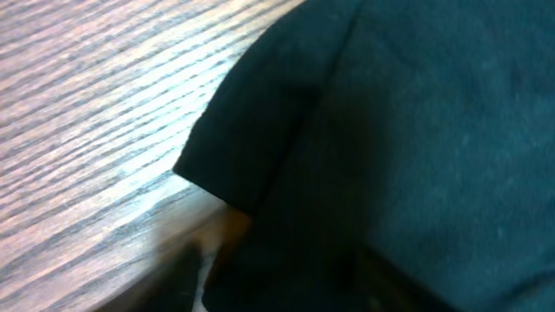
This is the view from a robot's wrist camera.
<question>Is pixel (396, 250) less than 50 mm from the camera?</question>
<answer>no</answer>
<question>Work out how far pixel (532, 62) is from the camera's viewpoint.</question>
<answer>99 mm</answer>
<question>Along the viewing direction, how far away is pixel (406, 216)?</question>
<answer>96 mm</answer>
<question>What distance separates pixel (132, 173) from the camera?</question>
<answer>95 mm</answer>
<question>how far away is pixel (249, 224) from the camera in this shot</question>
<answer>97 mm</answer>
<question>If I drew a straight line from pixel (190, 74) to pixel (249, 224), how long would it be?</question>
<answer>54 mm</answer>
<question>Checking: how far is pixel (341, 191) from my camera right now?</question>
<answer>94 mm</answer>
